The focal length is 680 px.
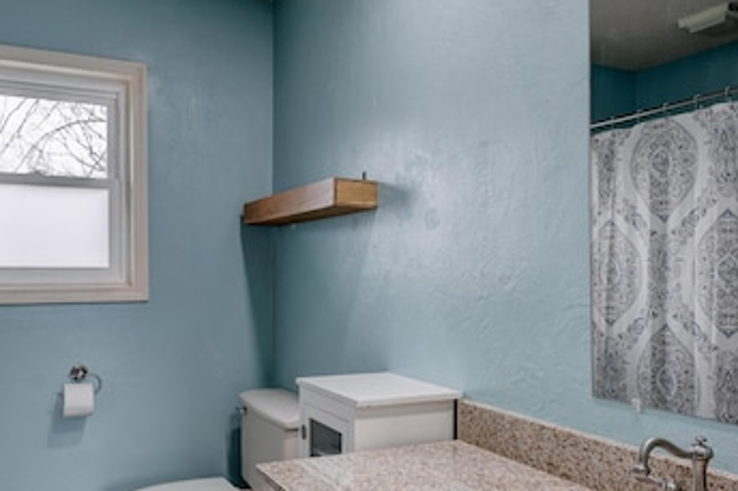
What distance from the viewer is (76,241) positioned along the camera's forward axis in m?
3.07

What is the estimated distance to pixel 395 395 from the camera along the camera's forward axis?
5.87 ft

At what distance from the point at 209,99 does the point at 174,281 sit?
86cm

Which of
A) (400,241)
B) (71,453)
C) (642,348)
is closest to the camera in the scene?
(642,348)

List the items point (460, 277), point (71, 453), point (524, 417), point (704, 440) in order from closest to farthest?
point (704, 440), point (524, 417), point (460, 277), point (71, 453)

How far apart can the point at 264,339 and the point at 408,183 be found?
57.3 inches

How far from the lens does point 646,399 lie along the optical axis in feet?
4.25

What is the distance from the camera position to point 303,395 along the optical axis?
2.12 m

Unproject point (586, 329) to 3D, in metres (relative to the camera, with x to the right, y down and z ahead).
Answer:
(0.48, 0.18, 1.44)

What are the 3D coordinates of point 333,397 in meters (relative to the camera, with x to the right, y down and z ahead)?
(-0.09, 0.42, 1.86)

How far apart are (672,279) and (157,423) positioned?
247 centimetres

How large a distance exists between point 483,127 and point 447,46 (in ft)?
1.10

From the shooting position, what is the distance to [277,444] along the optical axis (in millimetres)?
2569

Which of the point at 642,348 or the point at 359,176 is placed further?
the point at 359,176

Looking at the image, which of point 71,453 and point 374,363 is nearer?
point 374,363

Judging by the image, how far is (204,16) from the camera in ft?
10.7

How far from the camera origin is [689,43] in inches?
50.1

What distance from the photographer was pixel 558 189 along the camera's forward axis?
1536 mm

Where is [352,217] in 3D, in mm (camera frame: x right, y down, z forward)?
(-55, -100, 2553)

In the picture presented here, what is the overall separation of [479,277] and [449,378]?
32 centimetres

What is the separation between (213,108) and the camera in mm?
3260

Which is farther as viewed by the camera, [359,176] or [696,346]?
[359,176]

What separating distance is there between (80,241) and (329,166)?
3.90ft
